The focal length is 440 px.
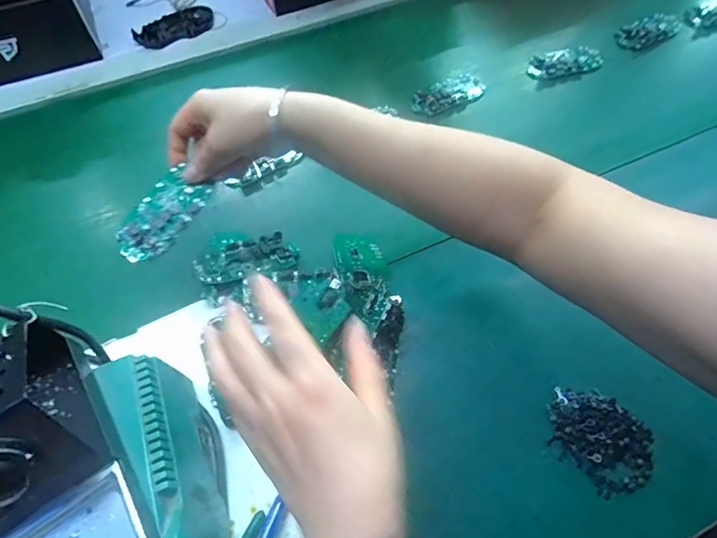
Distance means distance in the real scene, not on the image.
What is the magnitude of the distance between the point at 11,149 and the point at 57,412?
0.423 metres

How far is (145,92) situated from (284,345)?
1.682ft

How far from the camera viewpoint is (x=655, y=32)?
60.8 centimetres

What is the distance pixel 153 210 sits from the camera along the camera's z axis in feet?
1.235

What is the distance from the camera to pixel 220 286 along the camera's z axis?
1.284 ft

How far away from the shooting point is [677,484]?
329 mm

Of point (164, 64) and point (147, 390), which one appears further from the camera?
point (164, 64)

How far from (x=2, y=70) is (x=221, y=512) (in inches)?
24.00

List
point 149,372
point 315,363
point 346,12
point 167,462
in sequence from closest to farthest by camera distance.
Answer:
1. point 315,363
2. point 167,462
3. point 149,372
4. point 346,12

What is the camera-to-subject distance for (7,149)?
537 millimetres

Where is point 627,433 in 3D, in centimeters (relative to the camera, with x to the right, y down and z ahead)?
(21.4, 13.1, 35.2)

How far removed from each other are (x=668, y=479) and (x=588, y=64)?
50.3 cm

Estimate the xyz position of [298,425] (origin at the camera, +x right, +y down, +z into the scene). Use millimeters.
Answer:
(-31, 80, 227)

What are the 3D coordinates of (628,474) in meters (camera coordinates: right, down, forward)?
(0.209, 0.159, 0.343)

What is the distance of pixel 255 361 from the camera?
9.73 inches

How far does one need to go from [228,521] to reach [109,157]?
49.2cm

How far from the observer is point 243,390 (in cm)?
24.9

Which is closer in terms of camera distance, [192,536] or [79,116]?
[192,536]

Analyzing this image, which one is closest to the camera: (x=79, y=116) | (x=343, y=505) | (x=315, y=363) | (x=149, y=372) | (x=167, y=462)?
(x=343, y=505)

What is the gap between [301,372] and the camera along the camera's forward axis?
23.5cm

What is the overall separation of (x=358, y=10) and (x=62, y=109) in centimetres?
43.3

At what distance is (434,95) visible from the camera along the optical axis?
55.4 centimetres
